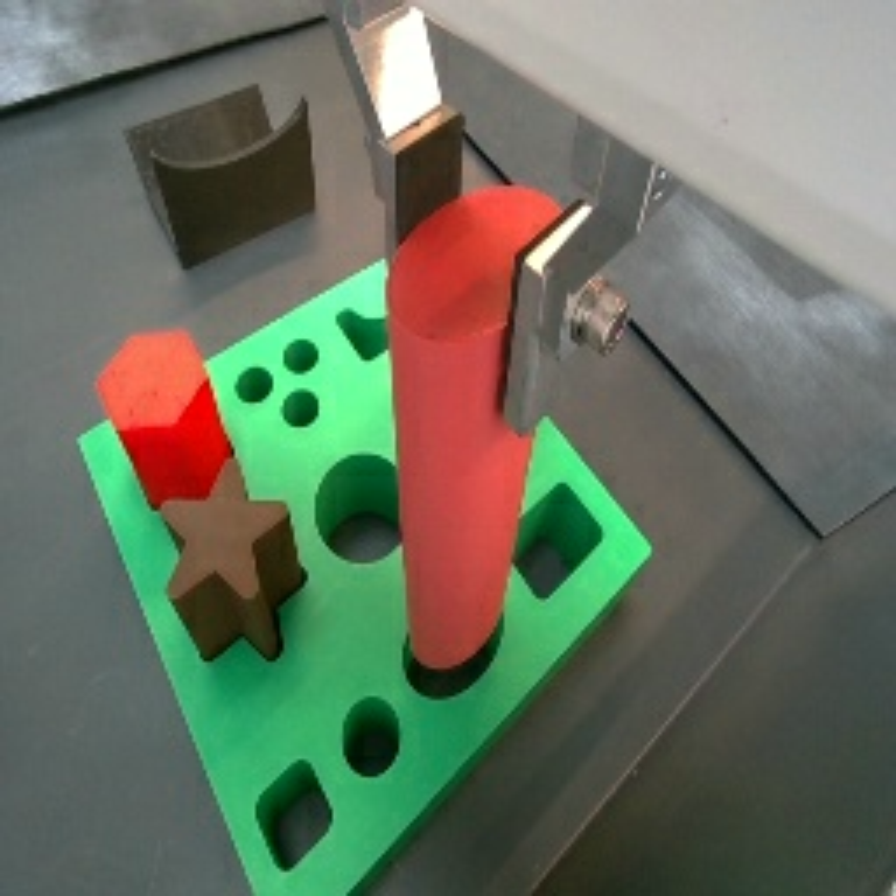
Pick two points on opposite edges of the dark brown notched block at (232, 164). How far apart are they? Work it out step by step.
True span ≈ 11.2 cm
Opposite edges: (207, 101), (259, 231)
Span in pixels = √((259 − 207)² + (231 − 101)²) = 140 px
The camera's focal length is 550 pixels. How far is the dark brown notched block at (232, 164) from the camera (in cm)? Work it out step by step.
Distance from the camera = focal length × true span ÷ span in pixels = 550 × 11.2 ÷ 140 = 44.0 cm
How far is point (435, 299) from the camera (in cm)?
12.7
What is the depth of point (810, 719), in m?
0.227
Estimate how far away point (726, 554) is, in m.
0.362
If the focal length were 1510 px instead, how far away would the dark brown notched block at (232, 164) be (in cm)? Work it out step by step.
Distance from the camera = focal length × true span ÷ span in pixels = 1510 × 11.2 ÷ 140 = 120.8 cm
